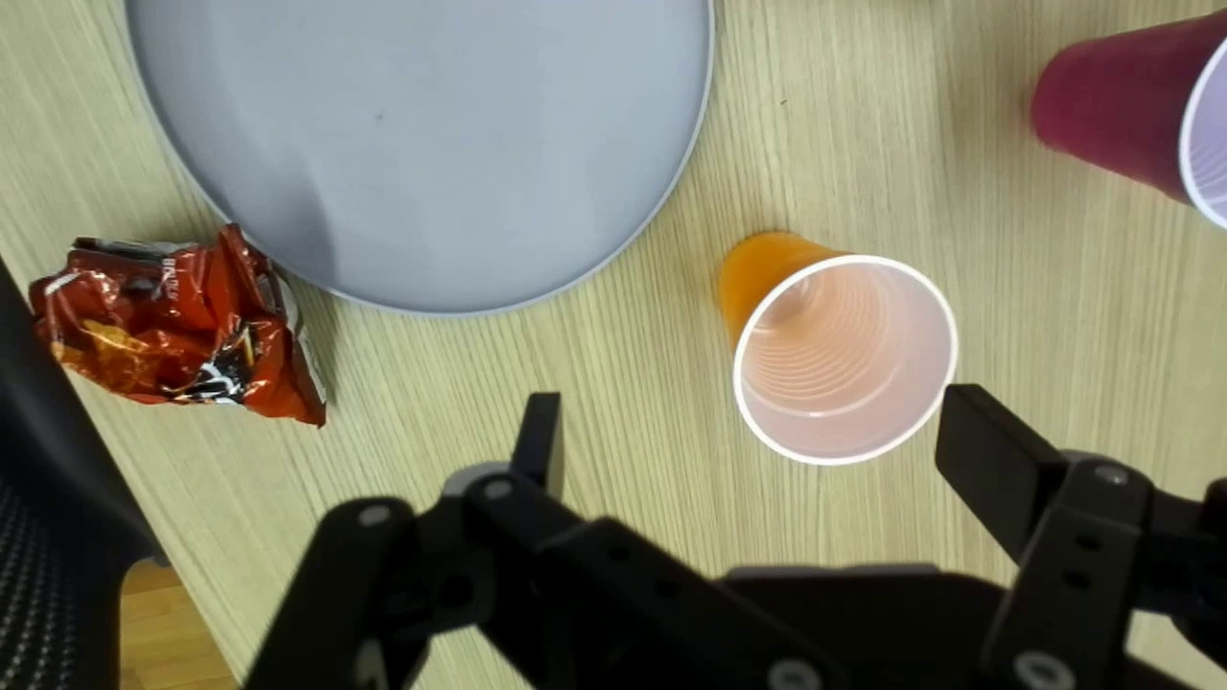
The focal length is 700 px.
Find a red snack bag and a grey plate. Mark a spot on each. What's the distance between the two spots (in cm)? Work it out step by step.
Red snack bag: pixel (168, 319), depth ~ 32.2 cm
Grey plate: pixel (436, 145), depth ~ 35.1 cm
Gap in the image plane ~ 14.5 cm
Depth gap = 35.1 - 32.2 = 2.9 cm
Total distance = sqrt(gap in the image plane**2 + depth gap**2) = sqrt(14.5**2 + 2.9**2) = 14.8 cm
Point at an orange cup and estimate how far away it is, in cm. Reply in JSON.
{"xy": [837, 314], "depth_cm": 37.8}
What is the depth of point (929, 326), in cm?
31.1
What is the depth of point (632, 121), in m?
0.353
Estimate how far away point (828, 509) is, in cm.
45.6
